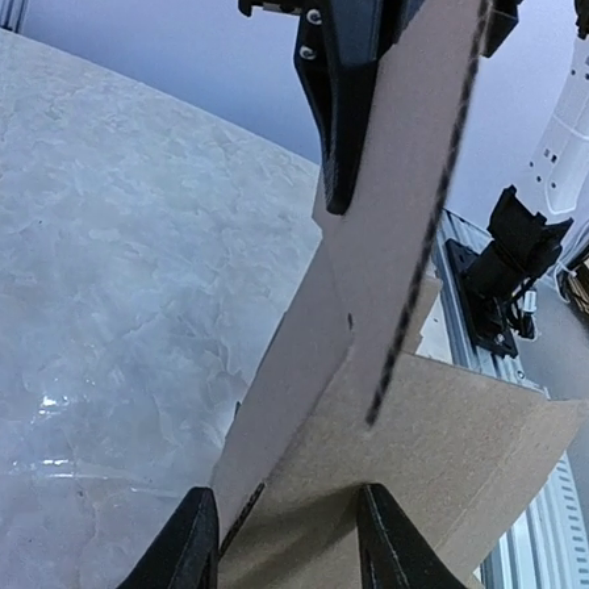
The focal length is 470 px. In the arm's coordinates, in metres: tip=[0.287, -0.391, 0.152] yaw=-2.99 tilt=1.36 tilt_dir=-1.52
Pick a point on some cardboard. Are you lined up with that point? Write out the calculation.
Cardboard: at (341, 412)
Where the gripper would land if it went straight down: (285, 504)
Gap right in the image: about -0.001 m
Gap up in the image: about 0.009 m
Image right, in the arm's axes = (cos(yaw), sin(yaw)) = (cos(-2.99), sin(-2.99)) = (-0.989, -0.151)
Image up, in the arm's axes = (-sin(yaw), cos(yaw)) = (0.151, -0.989)
Move = gap right * image right + gap up * image up = -0.001 * (-0.989, -0.151) + 0.009 * (0.151, -0.989) = (0.002, -0.009) m
New position = tip + move = (0.287, -0.391) + (0.002, -0.009) = (0.289, -0.400) m
Length of the move = sqrt(0.002^2 + (-0.009)^2) = 0.009 m
Lined up (within 0.02 m)? 0.009 < 0.02, so yes
